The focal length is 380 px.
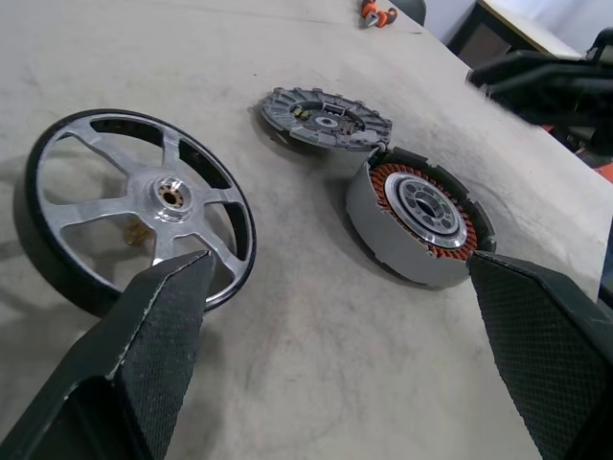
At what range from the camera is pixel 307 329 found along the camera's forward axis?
0.559 feet

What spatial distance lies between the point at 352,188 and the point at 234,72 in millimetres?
142

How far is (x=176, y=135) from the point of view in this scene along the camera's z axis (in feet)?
0.52

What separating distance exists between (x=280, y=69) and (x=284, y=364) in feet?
0.85

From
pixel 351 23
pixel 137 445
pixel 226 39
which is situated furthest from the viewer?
pixel 351 23

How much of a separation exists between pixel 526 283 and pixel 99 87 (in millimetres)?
230

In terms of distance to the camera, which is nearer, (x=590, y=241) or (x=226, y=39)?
(x=226, y=39)

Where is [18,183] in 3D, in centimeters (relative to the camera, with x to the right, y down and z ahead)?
(-8.9, -1.5, 11.3)

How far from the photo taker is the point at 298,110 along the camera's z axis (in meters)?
0.27

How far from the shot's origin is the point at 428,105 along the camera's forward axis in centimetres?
44.0

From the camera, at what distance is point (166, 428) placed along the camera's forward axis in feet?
0.23

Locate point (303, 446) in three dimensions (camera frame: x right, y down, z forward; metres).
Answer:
(-0.002, 0.078, 0.136)

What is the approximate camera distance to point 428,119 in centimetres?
41.2

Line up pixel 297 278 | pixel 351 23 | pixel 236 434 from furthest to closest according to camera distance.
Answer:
pixel 351 23 → pixel 297 278 → pixel 236 434

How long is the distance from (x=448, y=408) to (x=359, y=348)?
0.168ft

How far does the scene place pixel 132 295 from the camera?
0.07 meters

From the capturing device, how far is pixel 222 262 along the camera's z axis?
0.14 meters

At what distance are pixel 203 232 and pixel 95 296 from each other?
0.144 feet

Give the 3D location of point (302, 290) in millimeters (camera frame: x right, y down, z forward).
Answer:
(-4, 29, 183)

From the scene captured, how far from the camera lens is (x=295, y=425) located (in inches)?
5.51

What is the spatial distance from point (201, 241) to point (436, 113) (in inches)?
14.80

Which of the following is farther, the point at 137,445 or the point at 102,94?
the point at 102,94

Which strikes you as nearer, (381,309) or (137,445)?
(137,445)
